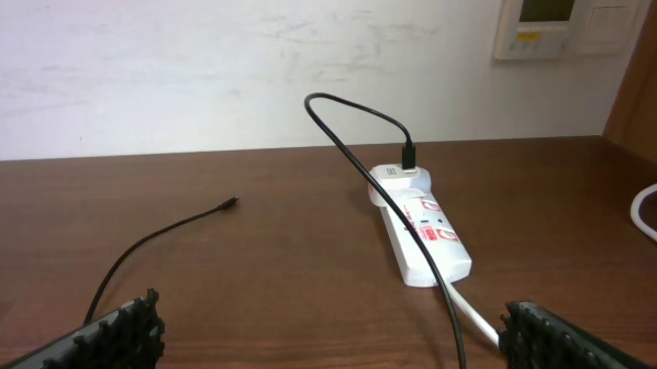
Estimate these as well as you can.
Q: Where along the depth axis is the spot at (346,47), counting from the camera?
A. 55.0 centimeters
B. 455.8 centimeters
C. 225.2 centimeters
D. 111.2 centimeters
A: A
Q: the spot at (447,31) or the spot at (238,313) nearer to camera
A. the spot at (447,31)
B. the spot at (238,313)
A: B
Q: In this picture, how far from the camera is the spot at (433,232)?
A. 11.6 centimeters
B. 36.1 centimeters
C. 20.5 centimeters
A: B
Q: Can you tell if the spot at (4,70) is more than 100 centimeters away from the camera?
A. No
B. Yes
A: A
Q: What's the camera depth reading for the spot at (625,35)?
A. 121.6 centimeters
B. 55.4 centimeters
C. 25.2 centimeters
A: B
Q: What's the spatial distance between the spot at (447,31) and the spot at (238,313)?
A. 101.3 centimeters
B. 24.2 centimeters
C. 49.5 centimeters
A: C
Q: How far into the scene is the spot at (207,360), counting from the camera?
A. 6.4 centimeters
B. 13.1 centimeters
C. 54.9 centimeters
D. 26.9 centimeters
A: D
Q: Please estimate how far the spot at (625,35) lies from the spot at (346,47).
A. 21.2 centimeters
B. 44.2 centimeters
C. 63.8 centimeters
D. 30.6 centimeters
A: B
